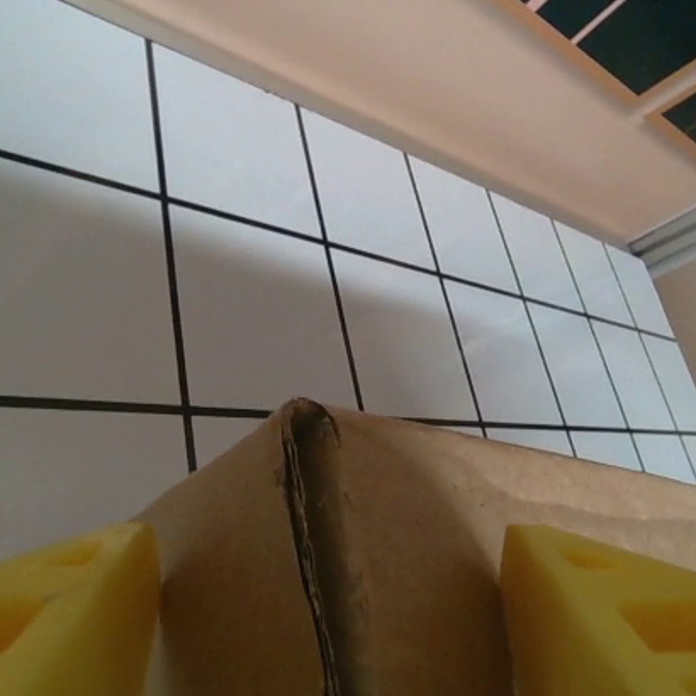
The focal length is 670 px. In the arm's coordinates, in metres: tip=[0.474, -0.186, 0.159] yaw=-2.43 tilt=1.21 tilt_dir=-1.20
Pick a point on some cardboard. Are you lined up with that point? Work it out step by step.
Cardboard: at (333, 547)
Spot straight below the gripper: (327, 557)
Error right in the image ≈ -0.006 m
Error up in the image ≈ -0.001 m
Image right, in the arm's axes = (cos(yaw), sin(yaw)) = (cos(-2.43), sin(-2.43)) = (-0.757, -0.653)
Image up, in the arm's axes = (-sin(yaw), cos(yaw)) = (0.653, -0.757)
Move = error right × image right + error up × image up = -0.006 × (-0.757, -0.653) + (-0.001) × (0.653, -0.757) = (0.004, 0.005) m
Goal = tip + move = (0.474, -0.186) + (0.004, 0.005) = (0.478, -0.181) m
Length of the move = √(0.004² + 0.005²) = 0.006 m
Lined up (within 0.02 m)? 0.006 < 0.02, so yes
